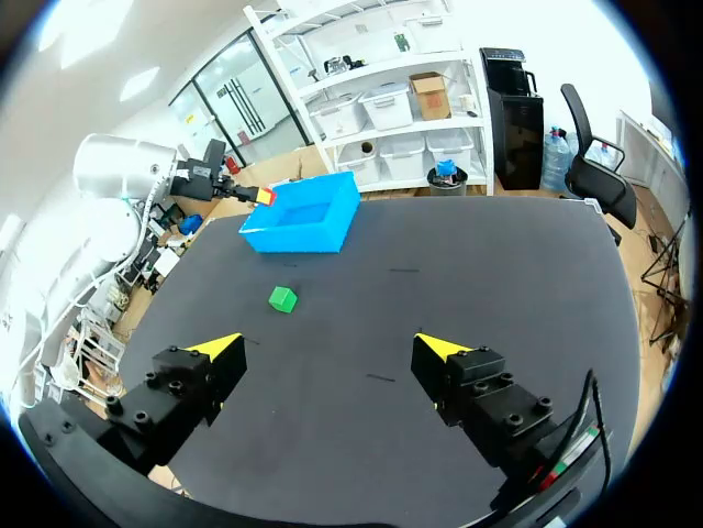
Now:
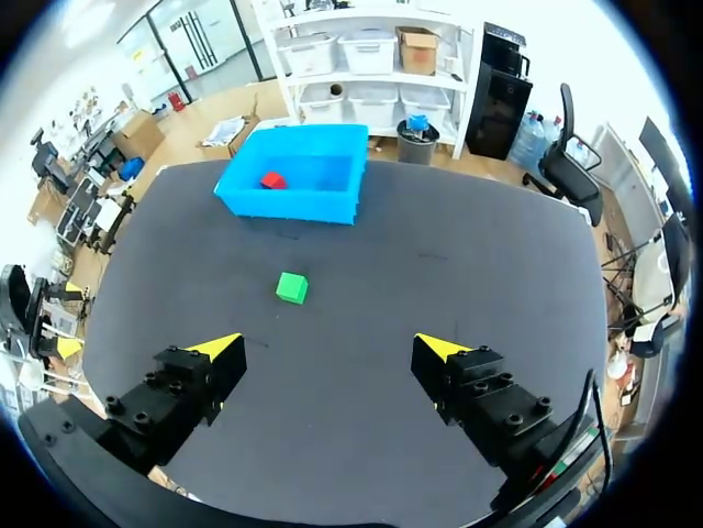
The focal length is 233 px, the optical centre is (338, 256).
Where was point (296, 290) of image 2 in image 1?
[283, 300]
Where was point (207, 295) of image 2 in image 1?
[226, 309]
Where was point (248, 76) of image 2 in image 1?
[296, 141]
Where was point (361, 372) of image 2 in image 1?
[324, 370]
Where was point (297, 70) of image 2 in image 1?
[329, 133]
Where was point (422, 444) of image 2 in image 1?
[371, 454]
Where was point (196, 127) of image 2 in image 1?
hidden
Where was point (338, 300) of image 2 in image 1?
[317, 310]
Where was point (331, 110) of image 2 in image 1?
[367, 168]
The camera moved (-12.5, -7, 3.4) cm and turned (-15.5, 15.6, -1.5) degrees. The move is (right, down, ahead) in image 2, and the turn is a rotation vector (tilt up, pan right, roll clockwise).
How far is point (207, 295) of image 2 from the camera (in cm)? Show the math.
Match in image 1: (226, 309)
Lens distortion: too large to triangulate
Depth: about 32.1 cm
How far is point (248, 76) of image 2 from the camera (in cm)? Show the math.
Match in image 1: (296, 141)
Lens distortion: too large to triangulate
Depth: about 242.2 cm
